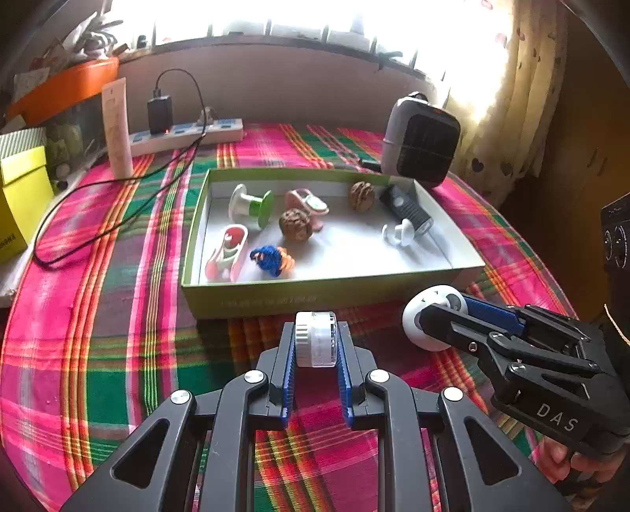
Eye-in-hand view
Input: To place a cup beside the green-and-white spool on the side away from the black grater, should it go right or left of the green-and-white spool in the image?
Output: left
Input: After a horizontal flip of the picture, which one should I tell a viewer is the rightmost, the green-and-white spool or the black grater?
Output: the green-and-white spool
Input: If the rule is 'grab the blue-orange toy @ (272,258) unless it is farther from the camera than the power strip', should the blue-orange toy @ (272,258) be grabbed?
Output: yes
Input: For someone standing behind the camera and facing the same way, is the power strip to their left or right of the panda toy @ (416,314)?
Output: left
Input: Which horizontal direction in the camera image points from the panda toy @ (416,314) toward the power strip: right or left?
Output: left
